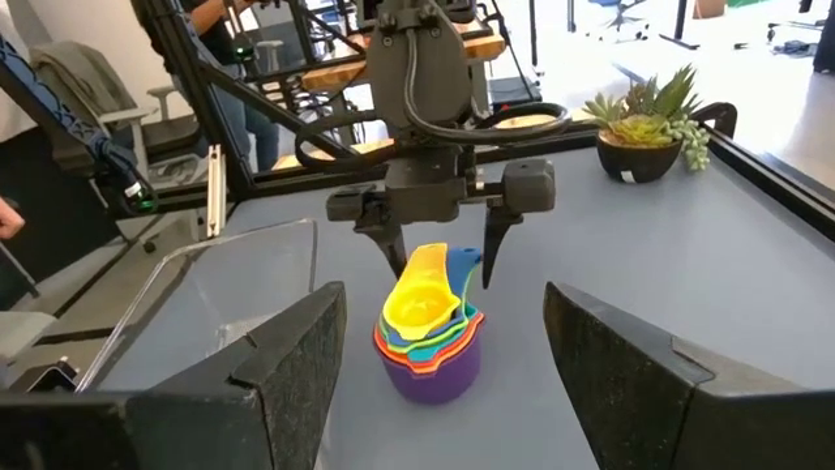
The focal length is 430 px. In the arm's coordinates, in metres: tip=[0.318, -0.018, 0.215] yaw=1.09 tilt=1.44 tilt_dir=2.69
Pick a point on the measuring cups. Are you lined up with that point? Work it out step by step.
Measuring cups: pixel (424, 342)
Spot straight below the gripper: below the image
Error right in the image ≈ -0.027 m
Error up in the image ≈ 0.139 m
Image right, in the arm's axes = (cos(yaw), sin(yaw)) = (cos(1.09), sin(1.09)) = (0.462, 0.887)
Image up, in the arm's axes = (-sin(yaw), cos(yaw)) = (-0.887, 0.462)
Move = error right × image right + error up × image up = -0.027 × (0.462, 0.887) + 0.139 × (-0.887, 0.462) = (-0.136, 0.040) m
New position = tip + move = (0.318, -0.018) + (-0.136, 0.040) = (0.182, 0.022) m
Distance to move = √((-0.136)² + 0.040²) = 0.142 m
Lined up (within 0.02 m)? 0.142 ≥ 0.02, so no
